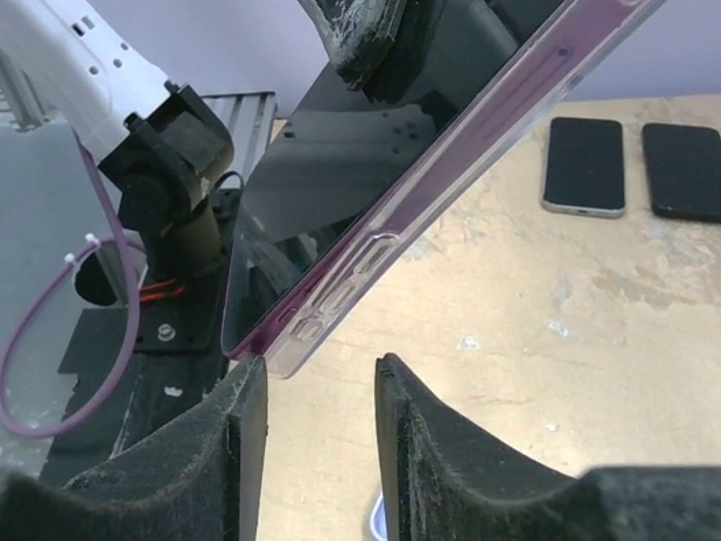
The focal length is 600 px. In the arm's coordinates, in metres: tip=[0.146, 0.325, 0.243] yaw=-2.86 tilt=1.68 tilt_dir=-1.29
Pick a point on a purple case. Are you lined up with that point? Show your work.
Purple case: at (467, 137)
Going straight down, the gripper lands at: (321, 363)
Error right in the image ≈ 0.030 m
Error up in the image ≈ -0.010 m (measured parallel to the ground, though from here the point appears above the landing spot)
Image right, in the arm's axes = (cos(yaw), sin(yaw)) = (cos(-2.86), sin(-2.86)) = (-0.961, -0.278)
Image up, in the arm's axes = (-sin(yaw), cos(yaw)) = (0.278, -0.961)
Move = error right × image right + error up × image up = 0.030 × (-0.961, -0.278) + (-0.010) × (0.278, -0.961) = (-0.032, 0.001) m
Target = tip + move = (0.146, 0.325) + (-0.032, 0.001) = (0.114, 0.326) m
Length of the move = √((-0.032)² + 0.001²) = 0.032 m
Lined up (within 0.02 m)? 0.032 ≥ 0.02, so no
